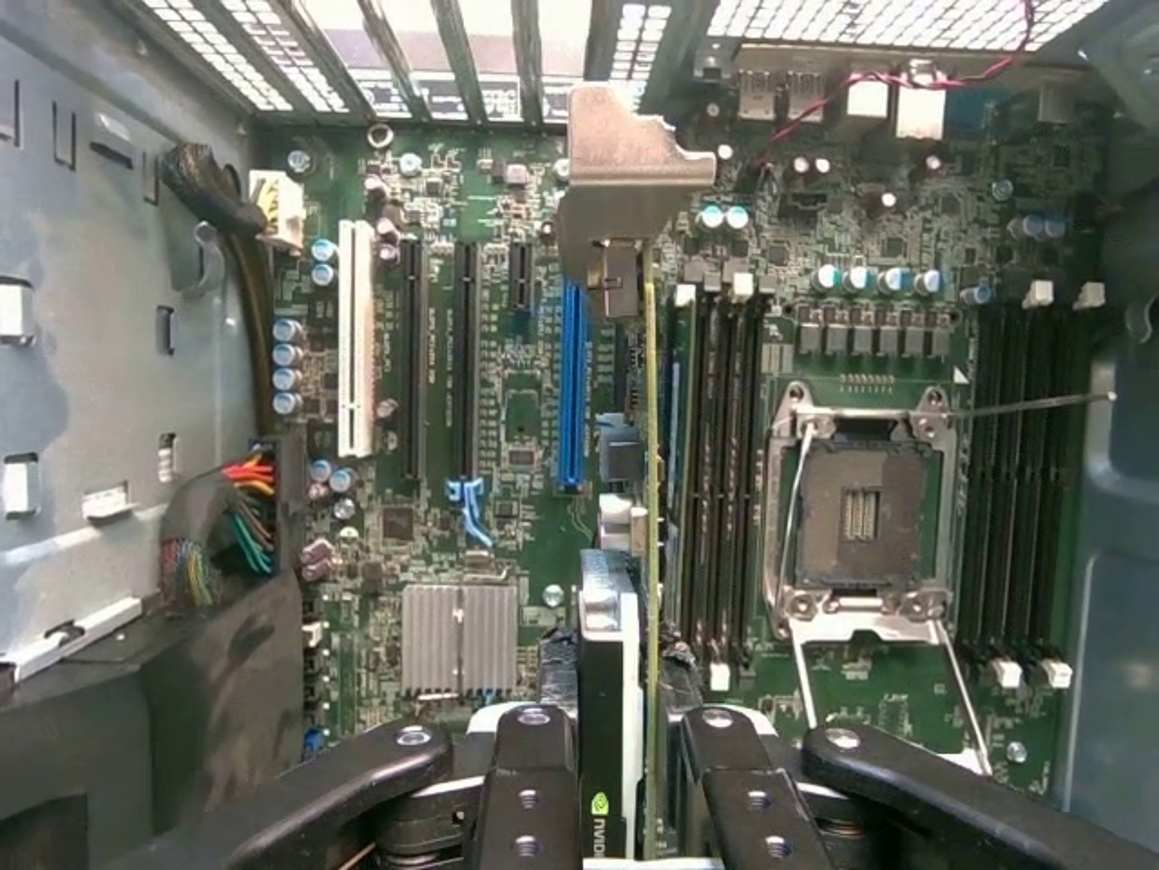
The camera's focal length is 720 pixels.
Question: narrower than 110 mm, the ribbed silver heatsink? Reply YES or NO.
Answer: YES

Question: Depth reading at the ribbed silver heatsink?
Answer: ~280 mm

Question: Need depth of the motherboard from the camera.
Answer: ~279 mm

